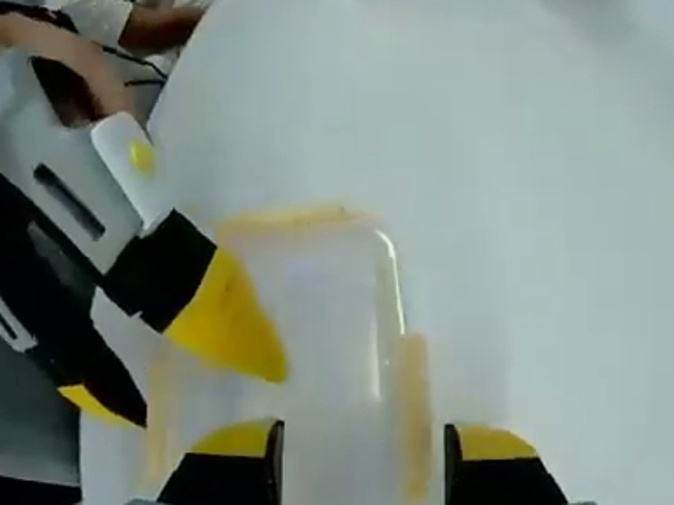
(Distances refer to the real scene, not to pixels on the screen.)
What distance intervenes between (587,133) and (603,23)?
0.240 meters

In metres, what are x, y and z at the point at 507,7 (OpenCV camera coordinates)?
(0.195, -0.291, 0.332)

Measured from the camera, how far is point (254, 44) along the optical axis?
369 millimetres

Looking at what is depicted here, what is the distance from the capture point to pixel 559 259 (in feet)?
0.661

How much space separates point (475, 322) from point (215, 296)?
15.3 centimetres

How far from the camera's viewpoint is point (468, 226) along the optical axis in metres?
0.224

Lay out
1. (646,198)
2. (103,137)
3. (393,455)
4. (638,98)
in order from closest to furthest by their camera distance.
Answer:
(103,137), (393,455), (646,198), (638,98)

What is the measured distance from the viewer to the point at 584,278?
0.632ft

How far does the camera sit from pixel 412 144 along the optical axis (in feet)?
0.851

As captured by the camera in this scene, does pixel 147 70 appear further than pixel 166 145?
Yes

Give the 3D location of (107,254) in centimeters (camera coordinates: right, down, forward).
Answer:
(-5.8, 0.0, 8.1)

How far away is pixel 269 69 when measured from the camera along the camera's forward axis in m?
0.338

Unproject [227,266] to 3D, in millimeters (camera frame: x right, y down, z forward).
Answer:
(-30, 4, 99)

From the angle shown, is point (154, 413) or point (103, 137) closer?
point (103, 137)

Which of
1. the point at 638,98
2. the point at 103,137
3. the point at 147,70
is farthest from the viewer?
the point at 147,70

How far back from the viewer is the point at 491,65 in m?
0.287

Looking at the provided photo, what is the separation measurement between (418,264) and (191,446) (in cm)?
18.4

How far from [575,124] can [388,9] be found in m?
0.248

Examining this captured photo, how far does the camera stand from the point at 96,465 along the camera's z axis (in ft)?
0.658

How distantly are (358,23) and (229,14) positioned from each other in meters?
0.210

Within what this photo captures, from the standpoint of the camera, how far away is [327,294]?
223mm

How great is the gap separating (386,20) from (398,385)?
362 millimetres
